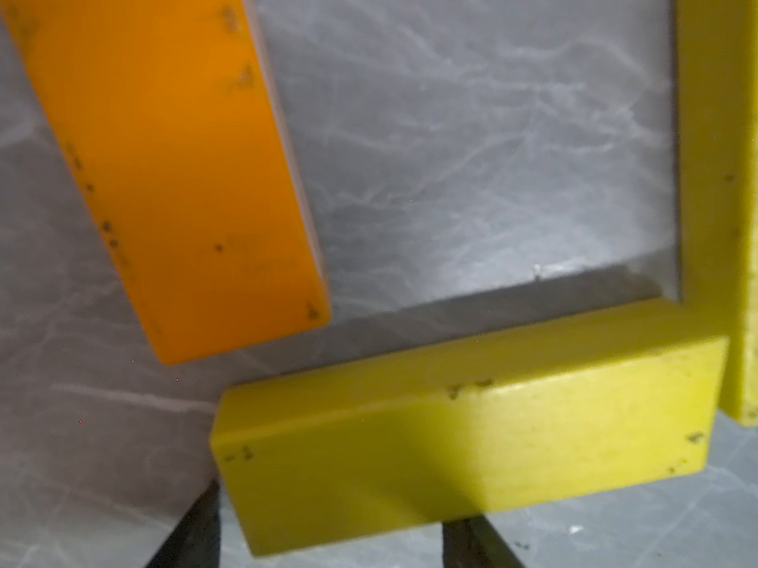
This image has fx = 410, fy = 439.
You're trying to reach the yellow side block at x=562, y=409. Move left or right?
Right, I think.
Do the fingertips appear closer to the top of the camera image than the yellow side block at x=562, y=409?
No.
